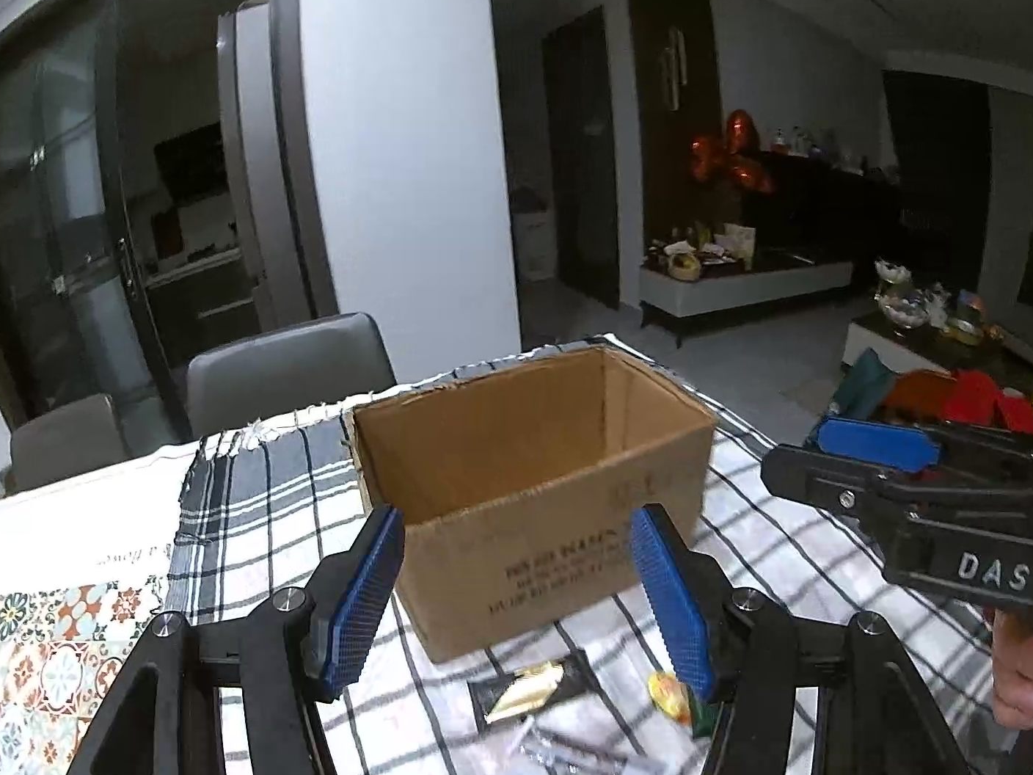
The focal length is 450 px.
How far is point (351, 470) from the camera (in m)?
0.51
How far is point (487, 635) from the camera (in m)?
0.29
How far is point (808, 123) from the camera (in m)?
2.46
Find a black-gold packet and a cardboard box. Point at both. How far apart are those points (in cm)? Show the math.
Black-gold packet: at (521, 693), depth ≈ 26.0 cm
Cardboard box: at (516, 475), depth ≈ 42.3 cm
Offset in the image plane ≈ 12.9 cm
Depth offset = 42.3 − 26.0 = 16.3 cm
Total distance = √(offset in the image plane² + depth offset²) = √(12.9² + 16.3²) = 20.8 cm
